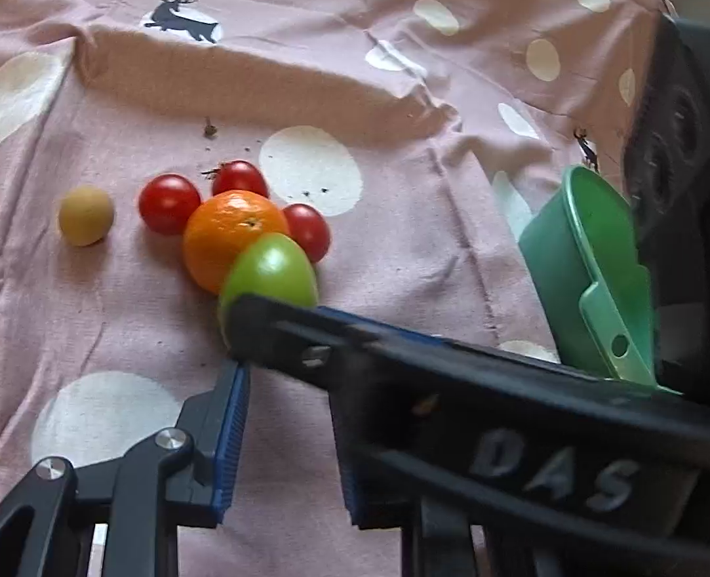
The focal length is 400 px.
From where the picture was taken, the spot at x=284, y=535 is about 0.13 metres away.
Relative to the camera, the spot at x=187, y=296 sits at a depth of 0.16 metres.
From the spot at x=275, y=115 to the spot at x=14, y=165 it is 0.16 metres.
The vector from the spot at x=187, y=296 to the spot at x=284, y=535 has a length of 0.11 metres.
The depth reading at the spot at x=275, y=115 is 0.24 metres.
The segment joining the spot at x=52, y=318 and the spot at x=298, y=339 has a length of 0.11 metres.
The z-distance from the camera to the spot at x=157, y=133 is 0.19 metres.
